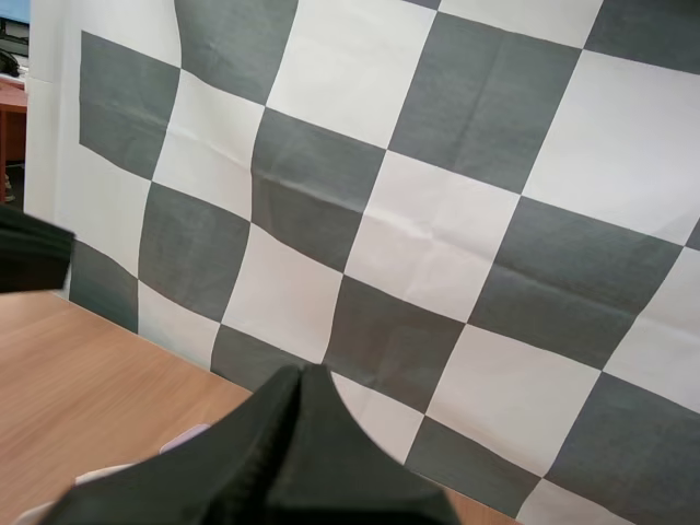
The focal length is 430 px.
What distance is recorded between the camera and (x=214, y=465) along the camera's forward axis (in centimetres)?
6.0

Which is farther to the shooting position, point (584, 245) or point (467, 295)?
point (467, 295)

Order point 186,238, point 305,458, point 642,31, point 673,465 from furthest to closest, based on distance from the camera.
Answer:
1. point 186,238
2. point 673,465
3. point 642,31
4. point 305,458

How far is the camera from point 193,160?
564 mm

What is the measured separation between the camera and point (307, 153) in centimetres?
50.4

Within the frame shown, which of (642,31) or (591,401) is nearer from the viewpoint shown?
(642,31)

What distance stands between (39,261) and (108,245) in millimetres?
559

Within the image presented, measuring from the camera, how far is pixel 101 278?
0.668 m

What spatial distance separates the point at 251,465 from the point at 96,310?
0.745 meters

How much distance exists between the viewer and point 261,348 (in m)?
0.601

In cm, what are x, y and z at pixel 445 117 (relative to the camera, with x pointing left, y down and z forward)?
(-10.1, -16.2, 45.9)

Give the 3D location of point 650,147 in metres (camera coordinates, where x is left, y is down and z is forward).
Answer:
(-0.288, -0.116, 0.406)

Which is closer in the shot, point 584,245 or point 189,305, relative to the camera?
point 584,245

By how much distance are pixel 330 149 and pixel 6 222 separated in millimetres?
380

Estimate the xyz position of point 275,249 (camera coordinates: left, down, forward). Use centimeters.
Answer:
(10.2, -2.2, 55.7)

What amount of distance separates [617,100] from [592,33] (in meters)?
0.071

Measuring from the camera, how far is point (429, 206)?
0.474 m

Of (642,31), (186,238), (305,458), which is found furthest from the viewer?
(186,238)

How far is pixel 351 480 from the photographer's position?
57mm

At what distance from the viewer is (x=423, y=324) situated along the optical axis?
507 mm

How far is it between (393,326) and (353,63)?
31.0 centimetres

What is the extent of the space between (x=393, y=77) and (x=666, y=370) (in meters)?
0.428

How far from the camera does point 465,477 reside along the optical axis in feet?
1.806
